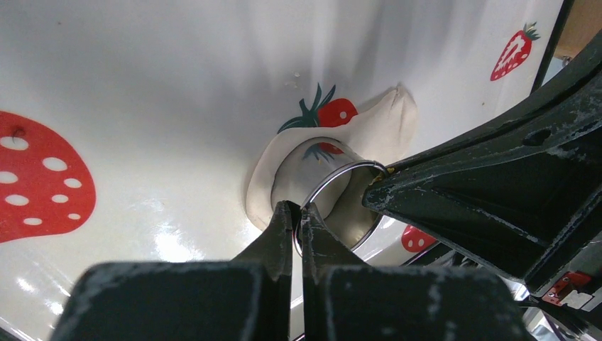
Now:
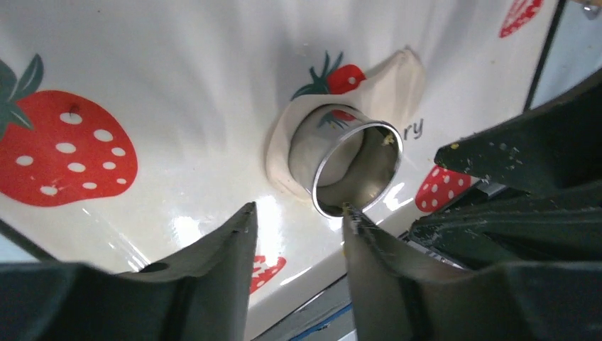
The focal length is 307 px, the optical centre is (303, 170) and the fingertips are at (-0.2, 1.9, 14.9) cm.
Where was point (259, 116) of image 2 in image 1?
[241, 149]
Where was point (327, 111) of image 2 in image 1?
[314, 143]
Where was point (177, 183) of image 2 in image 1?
[142, 219]
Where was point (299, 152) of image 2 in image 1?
[283, 188]
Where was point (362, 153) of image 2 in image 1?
[347, 192]
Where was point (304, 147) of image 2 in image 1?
[288, 182]
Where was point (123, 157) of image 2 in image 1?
[79, 189]
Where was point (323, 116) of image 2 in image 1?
[309, 147]
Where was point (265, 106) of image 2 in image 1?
[249, 139]
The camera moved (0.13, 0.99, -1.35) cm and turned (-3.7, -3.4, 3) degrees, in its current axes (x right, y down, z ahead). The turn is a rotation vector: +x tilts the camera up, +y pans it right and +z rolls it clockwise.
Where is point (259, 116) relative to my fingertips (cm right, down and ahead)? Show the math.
Same point in image 1: (241, 149)
Lens distortion: small
Corrected for the turn = (241, 149) rotated by (3.7, 3.4, -3) degrees = (258, 132)
Disparity in y = 132 - 116 = 16 px
Pixels from centre = 132 - 170 = -38 px
Depth = (focal length * move down - pixels from centre * move ahead) / disparity = (307 * 0.99 - (-38) * (-1.35)) / 16 = (303.93 - 51.3) / 16 = 252.63 / 16 = 15.8 cm
Right of the camera = (x - centre x) * depth / focal length = (259 - 303) * 15.8 / 307 = -2.3 cm
Down from the camera = (y - centre y) * depth / focal length = (116 - 170) * 15.8 / 307 = -2.8 cm
From the fingertips = (right, down, depth) - fingertips = (-2.3, -2.8, 15.8) - (-0.2, 1.9, 14.9) = (-2.1, -4.7, 0.9) cm
Between the fingers? no
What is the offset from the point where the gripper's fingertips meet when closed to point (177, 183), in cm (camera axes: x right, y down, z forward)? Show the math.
Same point in image 1: (142, 219)
Lens distortion: small
Corrected for the turn = (142, 219) rotated by (3.7, 3.4, -3) degrees = (168, 205)
Disparity in y = 205 - 183 = 22 px
Pixels from centre = 205 - 170 = 35 px
Depth = (focal length * move down - pixels from centre * move ahead) / disparity = (307 * 0.99 - 35 * (-1.35)) / 22 = (303.93 - (-47.25)) / 22 = 351.18 / 22 = 16.0 cm
Right of the camera = (x - centre x) * depth / focal length = (177 - 303) * 16.0 / 307 = -6.6 cm
Down from the camera = (y - centre y) * depth / focal length = (183 - 170) * 16.0 / 307 = 0.7 cm
From the fingertips = (right, down, depth) - fingertips = (-6.6, 0.7, 16.0) - (-0.2, 1.9, 14.9) = (-6.4, -1.2, 1.1) cm
Between the fingers? no
